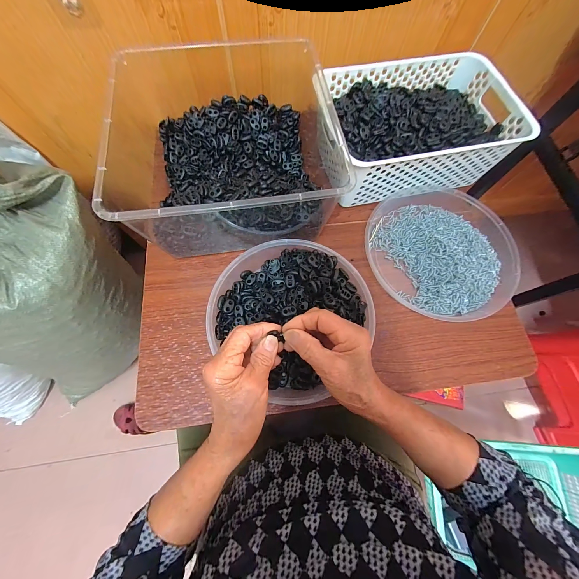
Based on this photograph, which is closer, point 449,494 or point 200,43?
point 449,494

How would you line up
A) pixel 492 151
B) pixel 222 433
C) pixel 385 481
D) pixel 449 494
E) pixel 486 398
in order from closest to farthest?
1. pixel 222 433
2. pixel 449 494
3. pixel 385 481
4. pixel 492 151
5. pixel 486 398

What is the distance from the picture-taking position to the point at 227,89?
0.473 meters

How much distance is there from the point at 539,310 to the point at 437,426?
1.147 m

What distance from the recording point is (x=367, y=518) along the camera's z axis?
223 mm

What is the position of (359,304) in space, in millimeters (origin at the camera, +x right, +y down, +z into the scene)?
(99, 21, 348)

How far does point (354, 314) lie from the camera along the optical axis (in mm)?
351

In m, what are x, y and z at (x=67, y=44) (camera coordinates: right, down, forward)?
(-0.352, -0.390, 0.388)

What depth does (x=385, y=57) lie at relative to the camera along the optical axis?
45.3 cm

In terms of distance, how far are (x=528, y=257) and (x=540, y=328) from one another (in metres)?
0.299

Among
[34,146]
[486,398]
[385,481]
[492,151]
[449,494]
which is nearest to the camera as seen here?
[449,494]

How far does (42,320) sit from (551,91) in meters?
1.151

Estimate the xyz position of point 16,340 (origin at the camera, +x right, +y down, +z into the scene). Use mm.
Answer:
(-517, 96, 462)

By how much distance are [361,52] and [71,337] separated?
0.806 m

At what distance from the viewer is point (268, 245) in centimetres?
37.4

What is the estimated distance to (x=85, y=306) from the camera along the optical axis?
0.505 metres

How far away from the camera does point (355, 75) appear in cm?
41.0

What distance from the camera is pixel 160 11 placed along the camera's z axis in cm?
36.4

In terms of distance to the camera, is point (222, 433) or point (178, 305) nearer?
point (222, 433)

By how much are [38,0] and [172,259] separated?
0.391 meters

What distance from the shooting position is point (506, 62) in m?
0.497

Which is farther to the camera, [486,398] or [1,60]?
[486,398]

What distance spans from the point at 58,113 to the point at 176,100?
24.7cm
